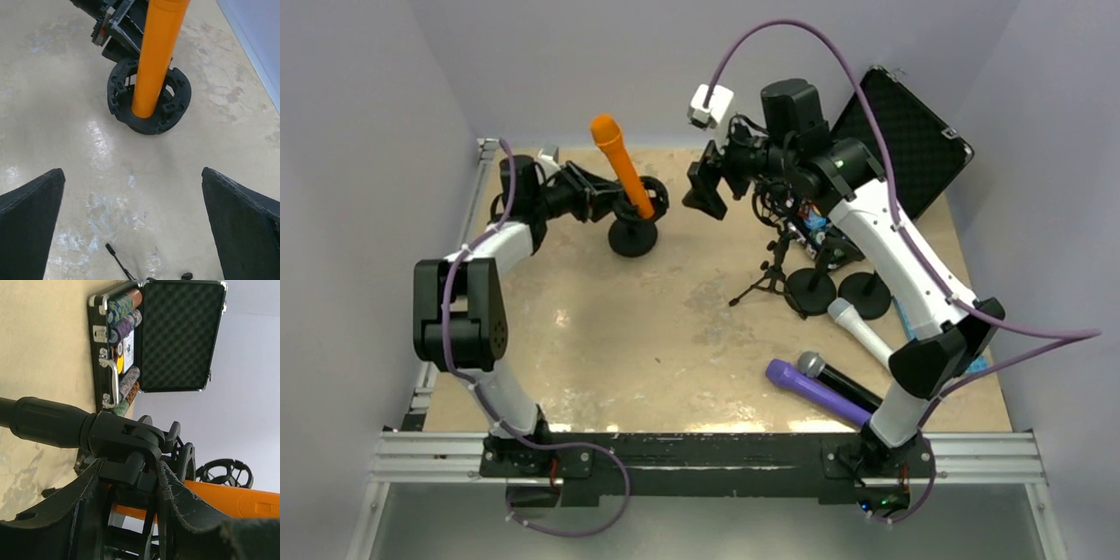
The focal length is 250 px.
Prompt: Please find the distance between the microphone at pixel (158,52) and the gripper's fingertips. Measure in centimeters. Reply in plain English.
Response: The microphone at pixel (158,52) lies roughly 16.4 centimeters from the fingertips.

